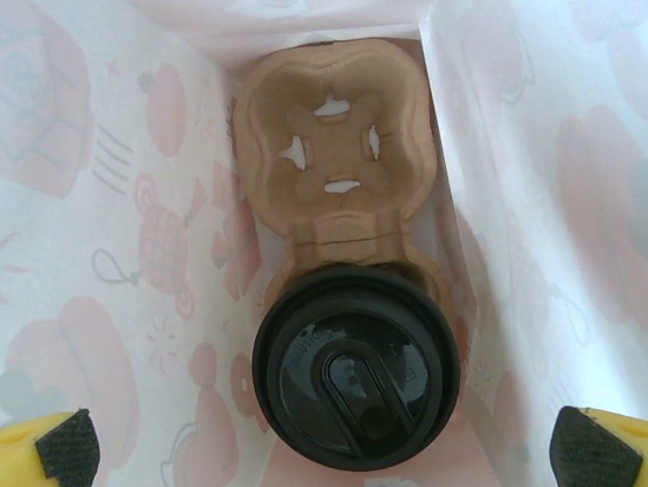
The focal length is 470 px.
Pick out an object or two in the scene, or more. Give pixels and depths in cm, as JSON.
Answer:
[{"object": "coffee cup", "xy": [357, 370], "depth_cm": 18.8}, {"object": "brown pulp tray", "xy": [327, 134], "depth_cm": 29.0}]

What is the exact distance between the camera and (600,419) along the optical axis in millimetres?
82

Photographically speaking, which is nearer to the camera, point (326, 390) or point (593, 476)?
point (593, 476)

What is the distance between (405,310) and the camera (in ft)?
0.608

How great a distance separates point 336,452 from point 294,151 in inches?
7.02

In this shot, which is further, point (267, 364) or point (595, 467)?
point (267, 364)

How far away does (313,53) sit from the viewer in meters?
0.254

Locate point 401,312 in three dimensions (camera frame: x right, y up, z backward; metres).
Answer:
(0.031, -0.027, -0.184)

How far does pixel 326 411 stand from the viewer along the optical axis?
192 millimetres

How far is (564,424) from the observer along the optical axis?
0.088m

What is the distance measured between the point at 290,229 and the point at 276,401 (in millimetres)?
105

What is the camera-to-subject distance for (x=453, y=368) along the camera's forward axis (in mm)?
187

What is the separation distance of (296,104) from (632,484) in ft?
0.828

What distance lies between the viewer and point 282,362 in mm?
191

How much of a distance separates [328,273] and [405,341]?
0.136ft

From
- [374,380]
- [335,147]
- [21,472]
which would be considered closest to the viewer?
[21,472]

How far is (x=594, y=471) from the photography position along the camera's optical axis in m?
0.079

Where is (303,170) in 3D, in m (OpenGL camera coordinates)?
(-0.013, 0.046, -0.294)
